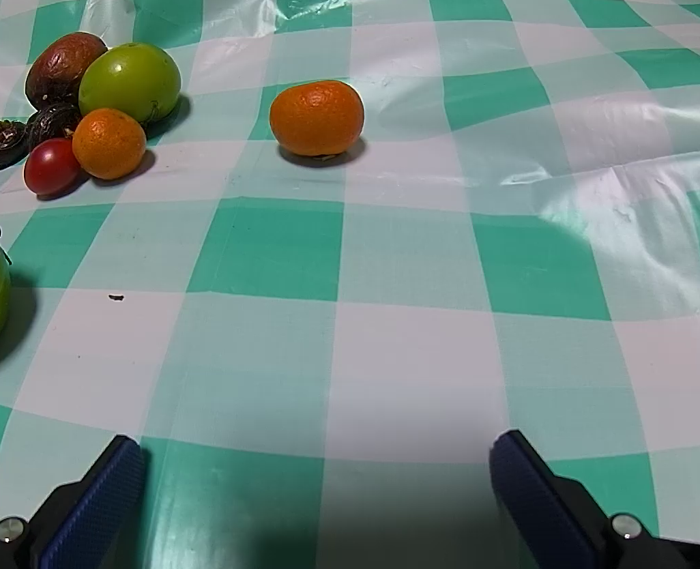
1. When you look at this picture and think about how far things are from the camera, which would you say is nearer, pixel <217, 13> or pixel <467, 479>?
Should be pixel <467, 479>.
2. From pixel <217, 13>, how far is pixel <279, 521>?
Approximately 319 millimetres.
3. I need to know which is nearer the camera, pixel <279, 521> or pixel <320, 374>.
Pixel <279, 521> is in front.
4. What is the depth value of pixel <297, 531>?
That's 96 millimetres.
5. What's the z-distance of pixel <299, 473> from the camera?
I'd estimate 107 millimetres.
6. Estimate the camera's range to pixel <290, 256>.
Roughly 161 millimetres from the viewpoint.
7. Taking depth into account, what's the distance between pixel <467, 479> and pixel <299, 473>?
That's roughly 48 millimetres.
